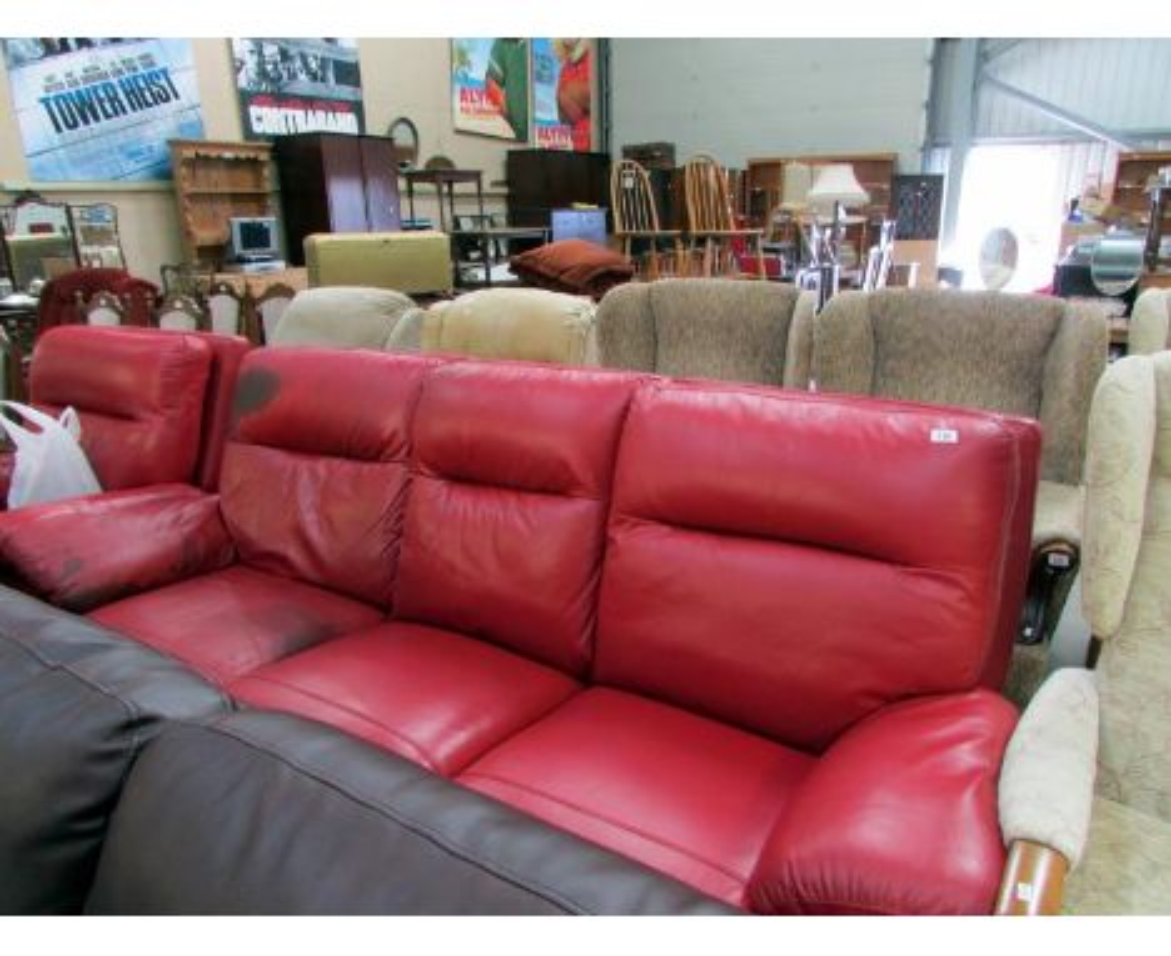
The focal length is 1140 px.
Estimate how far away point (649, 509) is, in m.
2.247
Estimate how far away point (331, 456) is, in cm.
278.4
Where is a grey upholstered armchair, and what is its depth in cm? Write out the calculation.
Position in the image: (984, 376)
Edges: (887, 291), (1082, 496)
Apparent size = √((1082 - 887)² + (496 - 291)²) = 283 px
Real size ≈ 71.6 cm
Distance = focal length · real size / apparent size = 1140 · 71.6 / 283 = 288.4 cm
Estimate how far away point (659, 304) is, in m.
3.288
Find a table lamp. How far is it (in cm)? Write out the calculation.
Position in the image: (831, 208)
Edges: (819, 309), (839, 163)
Apparent size = √((839 - 819)² + (309 - 163)²) = 147 px
Real size ≈ 55.5 cm
Distance = focal length · real size / apparent size = 1140 · 55.5 / 147 = 430.4 cm
